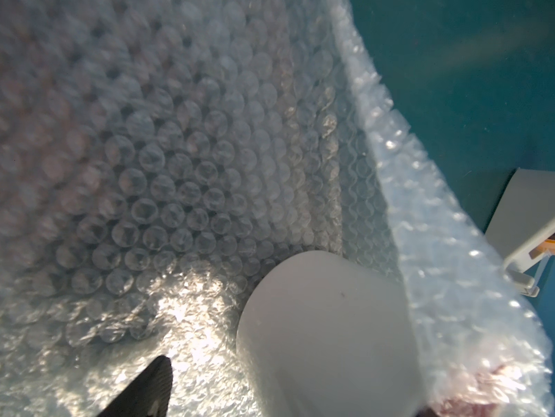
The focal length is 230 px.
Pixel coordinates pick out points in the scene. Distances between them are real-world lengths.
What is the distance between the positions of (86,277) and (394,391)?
0.110 metres

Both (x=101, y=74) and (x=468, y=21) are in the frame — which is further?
(x=468, y=21)

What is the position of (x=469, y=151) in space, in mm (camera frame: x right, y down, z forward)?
(155, -43, 197)

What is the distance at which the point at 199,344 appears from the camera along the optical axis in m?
0.114

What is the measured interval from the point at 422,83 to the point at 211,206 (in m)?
0.148

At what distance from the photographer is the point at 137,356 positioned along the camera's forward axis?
0.326 ft

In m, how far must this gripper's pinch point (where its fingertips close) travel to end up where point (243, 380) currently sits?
0.058

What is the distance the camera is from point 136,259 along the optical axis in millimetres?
92

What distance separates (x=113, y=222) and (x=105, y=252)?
11 millimetres

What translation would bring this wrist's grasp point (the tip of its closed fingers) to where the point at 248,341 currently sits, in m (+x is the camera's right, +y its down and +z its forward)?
(-0.010, 0.006, 0.015)

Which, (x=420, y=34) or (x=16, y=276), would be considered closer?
(x=16, y=276)

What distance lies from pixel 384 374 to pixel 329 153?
91 millimetres

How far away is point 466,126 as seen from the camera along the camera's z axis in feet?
0.612

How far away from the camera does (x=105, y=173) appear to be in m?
0.081

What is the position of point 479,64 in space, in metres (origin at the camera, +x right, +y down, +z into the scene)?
(0.145, -0.097, 0.176)

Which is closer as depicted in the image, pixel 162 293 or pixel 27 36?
pixel 27 36

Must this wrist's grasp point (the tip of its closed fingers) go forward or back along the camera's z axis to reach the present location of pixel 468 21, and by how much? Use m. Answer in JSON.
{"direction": "forward", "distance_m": 0.066}

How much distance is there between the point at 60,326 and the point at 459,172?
266 millimetres

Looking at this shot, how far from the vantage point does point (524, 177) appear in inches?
9.36

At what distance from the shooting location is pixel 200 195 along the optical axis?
9.8 cm

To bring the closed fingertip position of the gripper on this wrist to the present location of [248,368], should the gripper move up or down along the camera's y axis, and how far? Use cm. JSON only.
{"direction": "down", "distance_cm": 1.8}

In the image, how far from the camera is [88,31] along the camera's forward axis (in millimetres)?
70

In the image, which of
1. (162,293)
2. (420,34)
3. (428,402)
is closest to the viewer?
(428,402)

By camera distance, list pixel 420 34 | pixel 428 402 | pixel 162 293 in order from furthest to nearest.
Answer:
pixel 420 34 → pixel 162 293 → pixel 428 402

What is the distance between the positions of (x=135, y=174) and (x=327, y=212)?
0.096 metres

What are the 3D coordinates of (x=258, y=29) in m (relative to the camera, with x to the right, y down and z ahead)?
(-0.008, -0.065, 0.092)

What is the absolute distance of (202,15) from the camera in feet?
0.271
